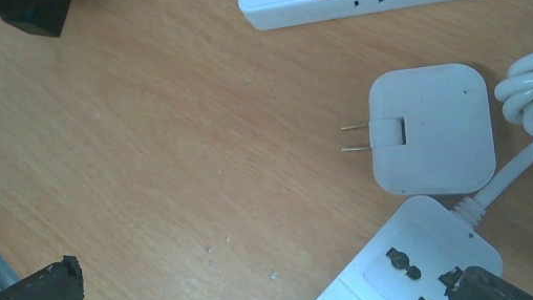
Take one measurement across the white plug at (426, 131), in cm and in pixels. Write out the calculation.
True size ≈ 5.7 cm
Endpoints: (369, 138), (490, 124)
Size in pixels = √((490 - 369)² + (138 - 124)²) = 122 px
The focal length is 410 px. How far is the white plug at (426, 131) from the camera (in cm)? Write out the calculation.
Distance from the camera = focal length × true size / size in pixels = 410 × 5.7 / 122 = 19.2 cm
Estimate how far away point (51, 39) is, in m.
0.320
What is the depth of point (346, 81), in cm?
23.7
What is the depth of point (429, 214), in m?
0.182
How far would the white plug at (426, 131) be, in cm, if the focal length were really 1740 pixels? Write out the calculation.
Distance from the camera = focal length × true size / size in pixels = 1740 × 5.7 / 122 = 81.3 cm
